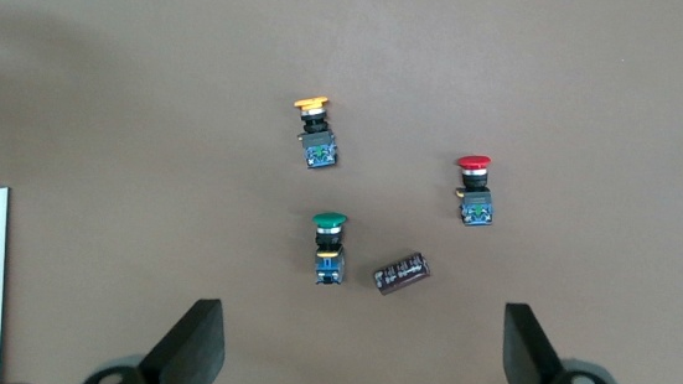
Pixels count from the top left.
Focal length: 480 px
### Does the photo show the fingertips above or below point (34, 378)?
In the photo, the fingertips are above point (34, 378).

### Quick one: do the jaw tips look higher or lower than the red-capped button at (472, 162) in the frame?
The jaw tips are lower in the frame.

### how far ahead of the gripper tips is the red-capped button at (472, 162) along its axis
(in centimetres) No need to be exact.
Roughly 39 cm ahead of the tips.

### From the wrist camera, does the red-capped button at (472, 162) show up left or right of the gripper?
It's right for the red-capped button at (472, 162).

